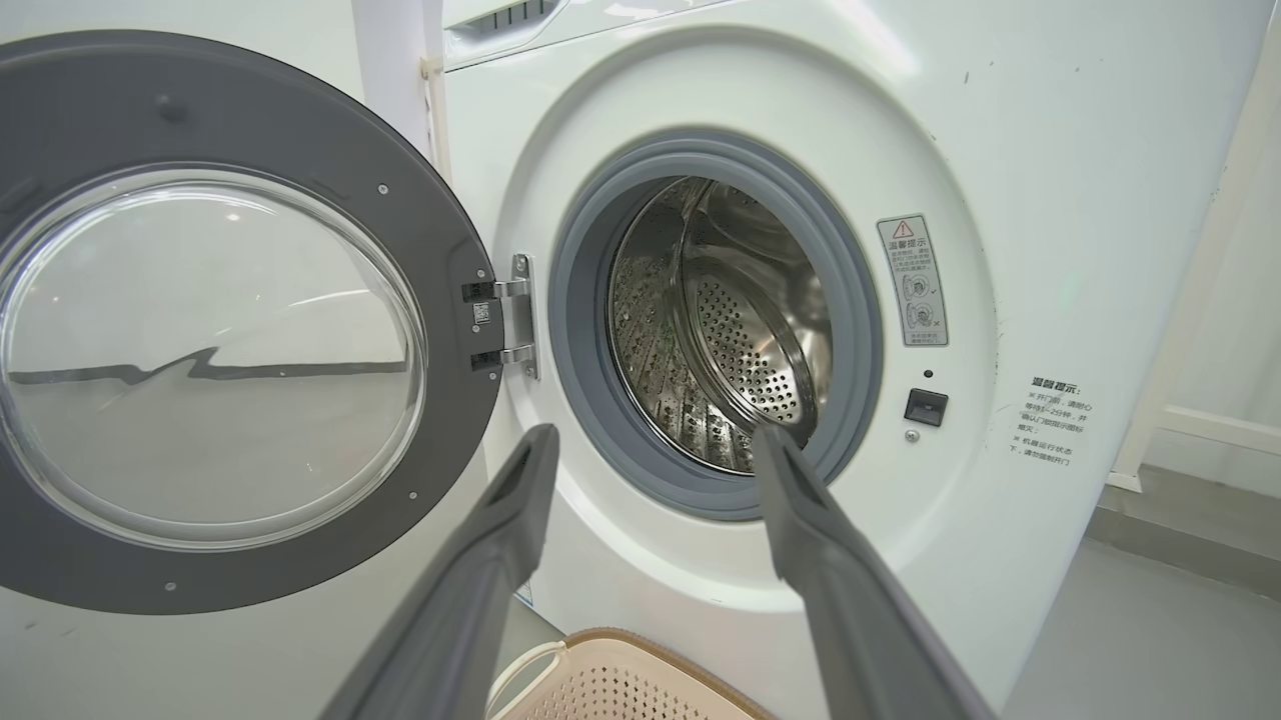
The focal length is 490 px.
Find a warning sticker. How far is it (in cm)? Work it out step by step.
Location: (905, 236)
Edge pixels: (900, 218), (929, 345)
Size in pixels = √((929 − 900)² + (345 − 218)²) = 130 px
True size ≈ 8.3 cm
Depth = focal length × true size ÷ size in pixels = 490 × 8.3 ÷ 130 = 31.3 cm
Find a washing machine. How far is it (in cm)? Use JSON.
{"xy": [816, 218], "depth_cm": 33.3}
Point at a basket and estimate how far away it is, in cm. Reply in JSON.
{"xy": [615, 678], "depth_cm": 57.4}
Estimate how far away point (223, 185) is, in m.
0.36
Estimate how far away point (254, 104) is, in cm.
36.1
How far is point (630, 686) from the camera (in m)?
0.57
